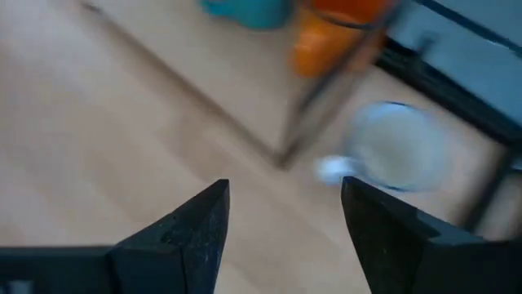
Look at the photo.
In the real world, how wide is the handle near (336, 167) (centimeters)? approx. 5.0 cm
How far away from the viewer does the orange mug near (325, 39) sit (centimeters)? approx. 28.4 cm
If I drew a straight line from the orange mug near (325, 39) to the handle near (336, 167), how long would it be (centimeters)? approx. 15.6 cm
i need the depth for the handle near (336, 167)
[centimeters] approx. 34.4 cm
